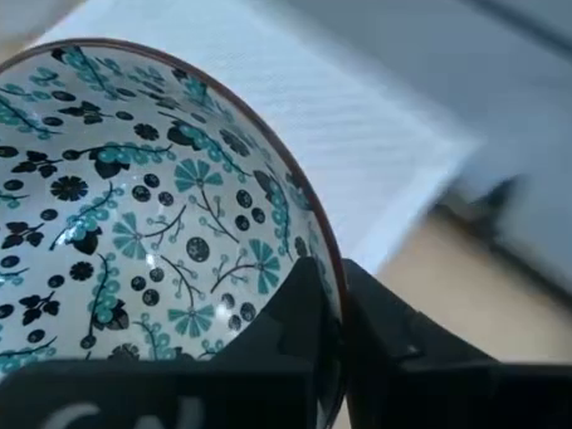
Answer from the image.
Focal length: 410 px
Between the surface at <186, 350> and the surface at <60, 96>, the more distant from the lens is the surface at <186, 350>.
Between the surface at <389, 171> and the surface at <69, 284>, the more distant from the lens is the surface at <389, 171>.
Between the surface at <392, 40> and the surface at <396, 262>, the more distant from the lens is the surface at <392, 40>.
